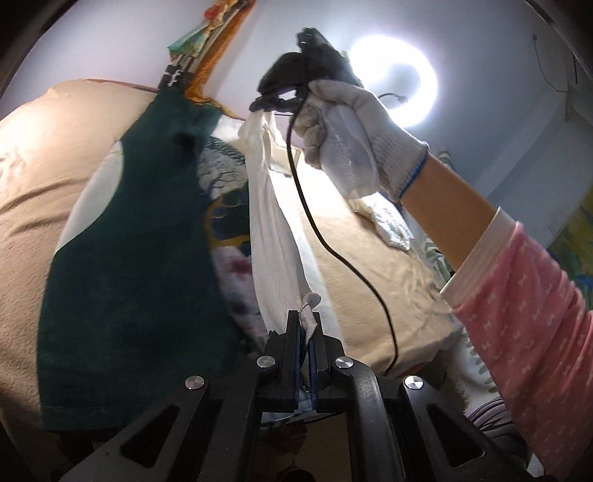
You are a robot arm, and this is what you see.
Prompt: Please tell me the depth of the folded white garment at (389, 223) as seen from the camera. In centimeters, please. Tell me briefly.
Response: Close to 55.1 centimetres.

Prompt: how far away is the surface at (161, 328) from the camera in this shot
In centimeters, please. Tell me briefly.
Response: It's 11.4 centimetres away.

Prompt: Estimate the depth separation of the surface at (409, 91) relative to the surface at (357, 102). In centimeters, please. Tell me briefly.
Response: Something like 36.5 centimetres.

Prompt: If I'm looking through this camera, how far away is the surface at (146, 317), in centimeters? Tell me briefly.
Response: Depth: 11.2 centimetres.

